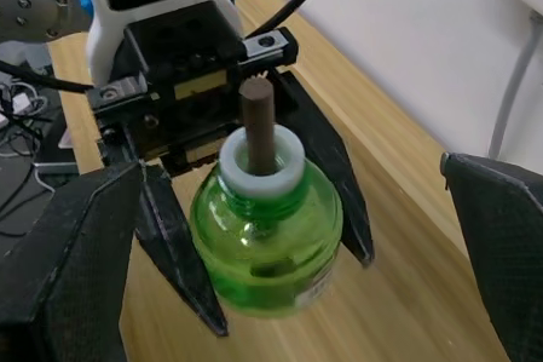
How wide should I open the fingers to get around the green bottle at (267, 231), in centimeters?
4.4 centimeters

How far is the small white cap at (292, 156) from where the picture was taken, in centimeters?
12.8 centimeters

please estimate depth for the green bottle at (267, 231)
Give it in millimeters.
131 millimeters

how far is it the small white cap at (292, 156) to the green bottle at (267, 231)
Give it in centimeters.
2.2 centimeters

